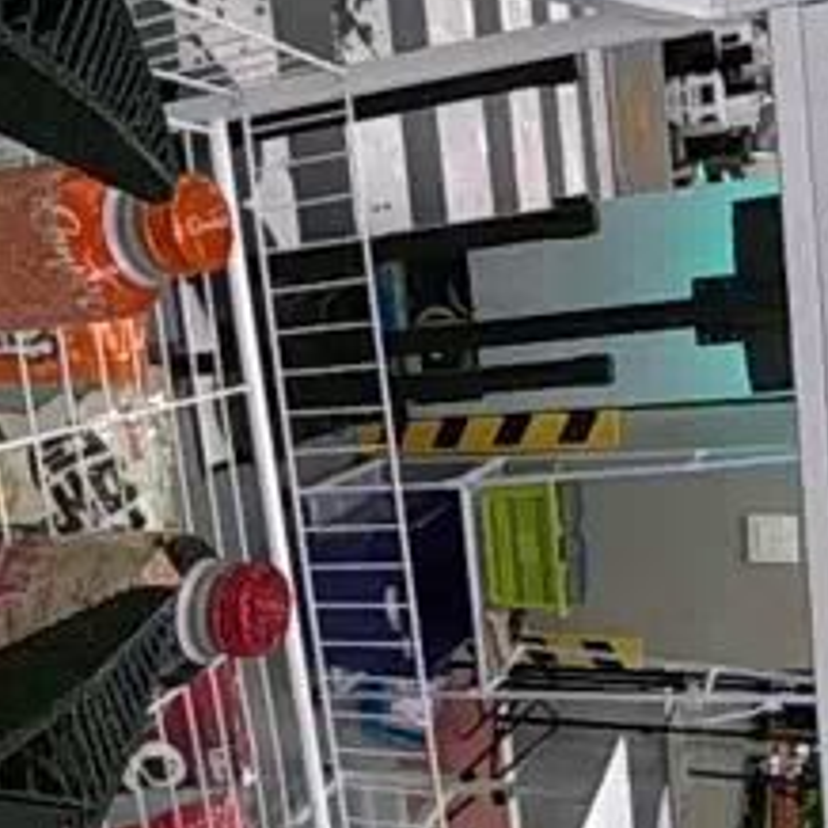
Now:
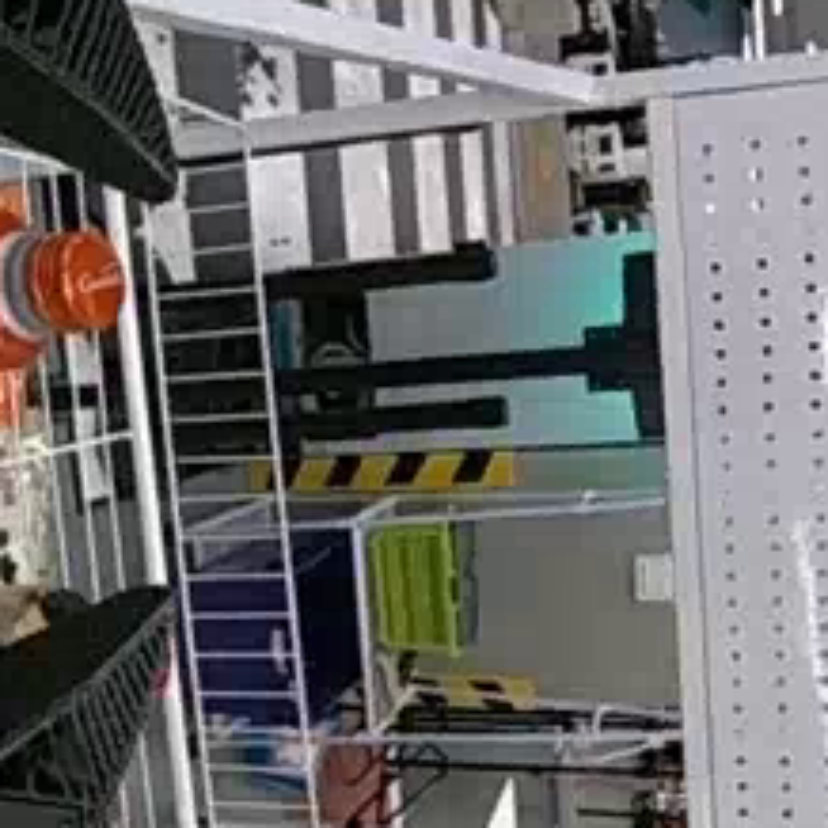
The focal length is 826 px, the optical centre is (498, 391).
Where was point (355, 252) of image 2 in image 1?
[454, 214]
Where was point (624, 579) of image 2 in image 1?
[736, 540]
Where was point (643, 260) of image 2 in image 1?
[753, 205]
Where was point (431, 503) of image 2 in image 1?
[537, 463]
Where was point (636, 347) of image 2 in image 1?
[748, 298]
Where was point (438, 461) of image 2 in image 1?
[544, 421]
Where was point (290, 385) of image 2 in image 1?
[396, 347]
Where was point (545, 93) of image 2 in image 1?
[652, 7]
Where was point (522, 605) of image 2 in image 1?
[631, 565]
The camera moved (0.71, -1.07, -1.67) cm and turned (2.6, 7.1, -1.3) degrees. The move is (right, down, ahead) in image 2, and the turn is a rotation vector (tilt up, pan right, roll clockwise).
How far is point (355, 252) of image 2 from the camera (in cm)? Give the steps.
Match in image 1: (454, 214)
Lens distortion: small
Without the rotation = (454, 214) rotated by (-2.6, -7.1, 1.3) degrees = (355, 249)
Parallax in y = 249 − 252 = -3 px, too small to triangulate
Depth by eye ≈ 280.0 cm
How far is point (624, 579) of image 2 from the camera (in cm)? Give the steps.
Match in image 1: (736, 540)
Lens distortion: small
Without the rotation = (736, 540) rotated by (-2.6, -7.1, 1.3) degrees = (626, 579)
Parallax in x = 626 − 624 = 2 px, too small to triangulate
Depth by eye ≈ 217.2 cm
